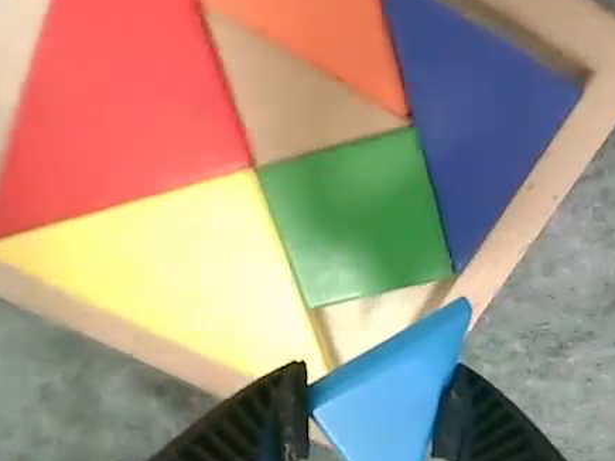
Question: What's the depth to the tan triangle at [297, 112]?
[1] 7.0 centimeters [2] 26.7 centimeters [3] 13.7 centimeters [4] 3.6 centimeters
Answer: [3]

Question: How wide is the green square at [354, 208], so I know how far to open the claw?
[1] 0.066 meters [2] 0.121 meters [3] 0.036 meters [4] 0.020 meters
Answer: [3]

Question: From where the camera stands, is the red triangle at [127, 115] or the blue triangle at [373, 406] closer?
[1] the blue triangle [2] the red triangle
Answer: [1]

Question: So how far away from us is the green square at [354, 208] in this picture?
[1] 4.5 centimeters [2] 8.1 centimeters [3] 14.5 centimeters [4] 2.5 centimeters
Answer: [3]

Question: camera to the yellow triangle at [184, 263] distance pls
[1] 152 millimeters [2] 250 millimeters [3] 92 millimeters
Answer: [1]

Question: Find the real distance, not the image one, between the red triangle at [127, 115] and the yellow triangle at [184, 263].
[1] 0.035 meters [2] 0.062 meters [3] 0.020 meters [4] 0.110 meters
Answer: [1]

